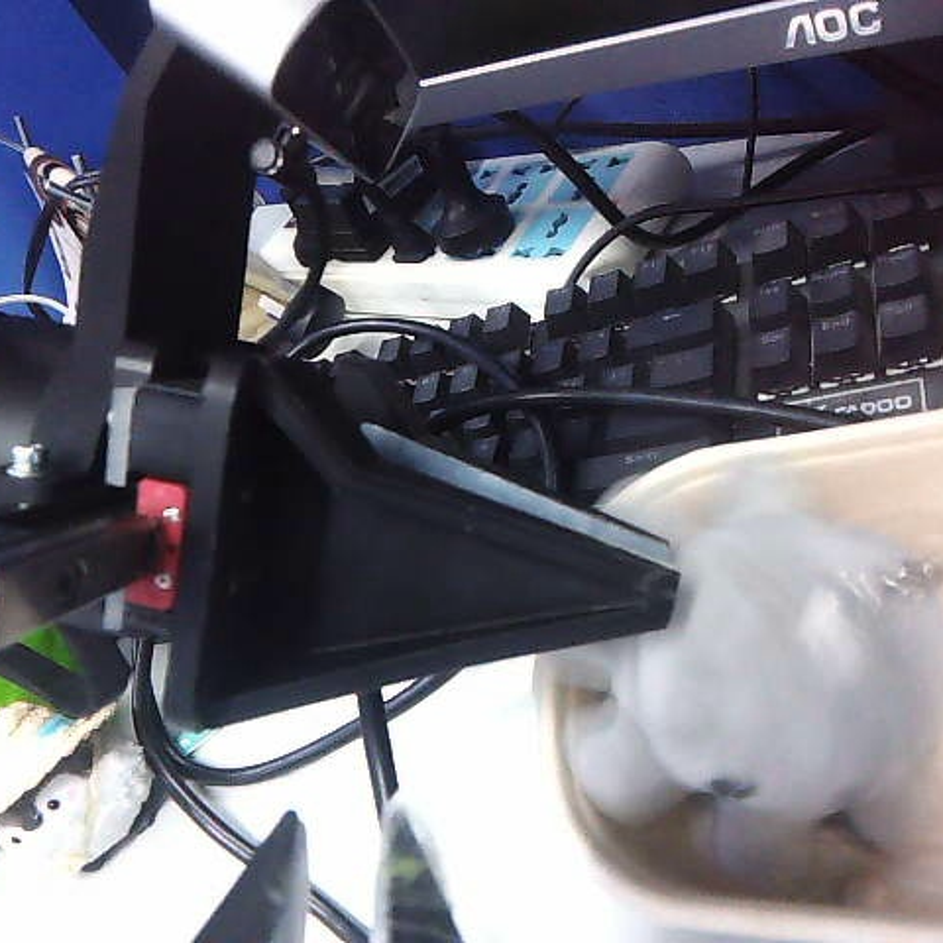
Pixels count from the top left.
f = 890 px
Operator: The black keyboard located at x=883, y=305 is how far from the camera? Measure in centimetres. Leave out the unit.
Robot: 27.2
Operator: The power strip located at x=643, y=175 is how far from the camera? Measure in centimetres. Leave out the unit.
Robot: 41.8
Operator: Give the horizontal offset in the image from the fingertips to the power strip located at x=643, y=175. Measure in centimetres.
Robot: 10.3 to the right
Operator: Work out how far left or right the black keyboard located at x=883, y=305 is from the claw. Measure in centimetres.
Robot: 14.3 to the right
